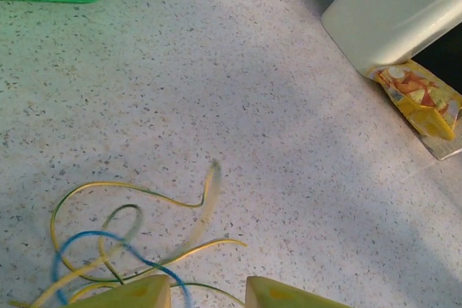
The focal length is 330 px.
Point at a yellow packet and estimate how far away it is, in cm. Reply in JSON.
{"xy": [431, 105], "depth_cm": 40.7}
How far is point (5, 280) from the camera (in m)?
0.163
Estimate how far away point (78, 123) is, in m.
0.221
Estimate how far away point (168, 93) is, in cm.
27.0
